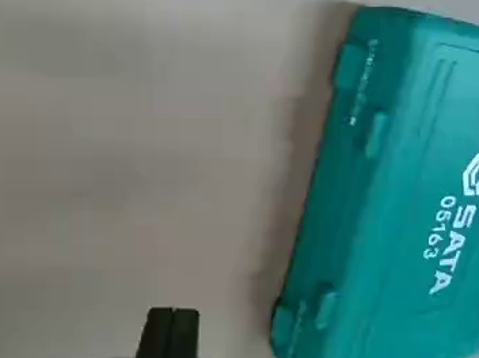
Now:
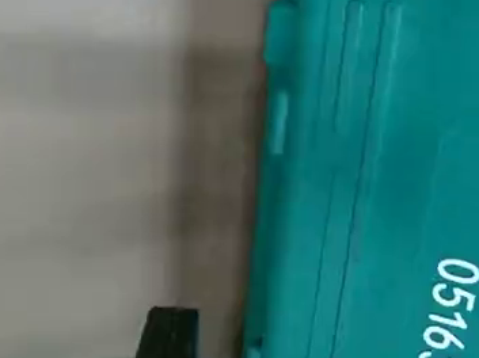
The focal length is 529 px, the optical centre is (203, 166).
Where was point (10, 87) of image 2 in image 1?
[154, 77]
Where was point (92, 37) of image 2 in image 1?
[211, 46]
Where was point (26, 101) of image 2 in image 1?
[162, 87]
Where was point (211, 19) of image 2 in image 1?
[289, 39]
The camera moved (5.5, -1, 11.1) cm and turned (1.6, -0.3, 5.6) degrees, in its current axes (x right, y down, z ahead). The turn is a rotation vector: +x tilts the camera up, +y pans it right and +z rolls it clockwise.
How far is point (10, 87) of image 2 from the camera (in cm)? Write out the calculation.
Same point in image 1: (154, 77)
Lens distortion: small
Corrected for the turn = (154, 77) rotated by (-1.6, 0.3, -5.6) degrees = (149, 97)
Shift in x = 149 - 10 = 139 px
Pixels from centre = 149 - 203 = -54 px
Depth = (focal length · move right - pixels from centre · move ahead) / shift = (529 · 5.5 - (-54) · 11.1) / 139 = (2909.5 - (-599.4)) / 139 = 3508.9 / 139 = 25.2 cm
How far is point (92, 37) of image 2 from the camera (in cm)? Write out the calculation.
Same point in image 1: (211, 46)
Lens distortion: small
Corrected for the turn = (211, 46) rotated by (-1.6, 0.3, -5.6) degrees = (203, 61)
Shift in x = 203 - 92 = 111 px
Pixels from centre = 203 - 203 = 0 px
Depth = (focal length · move right - pixels from centre · move ahead) / shift = (529 · 5.5 - 0 · 11.1) / 111 = (2909.5 - 0) / 111 = 2909.5 / 111 = 26.2 cm
